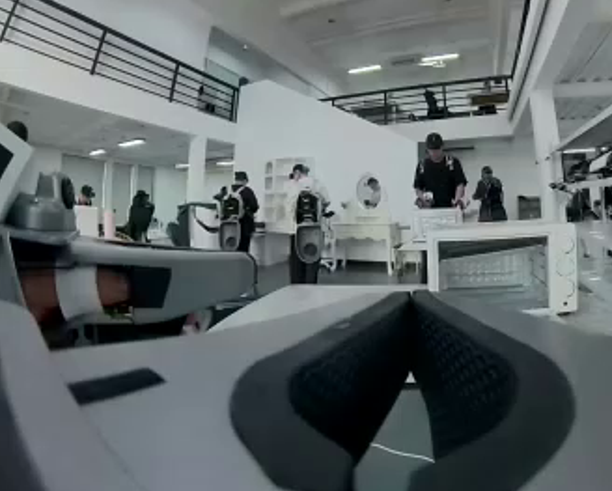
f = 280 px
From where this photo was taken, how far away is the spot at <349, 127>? 4.43 m.
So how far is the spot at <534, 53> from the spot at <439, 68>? 4.20 m.
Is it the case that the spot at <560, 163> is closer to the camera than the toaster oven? No.
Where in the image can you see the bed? I don't see the bed anywhere in the frame.
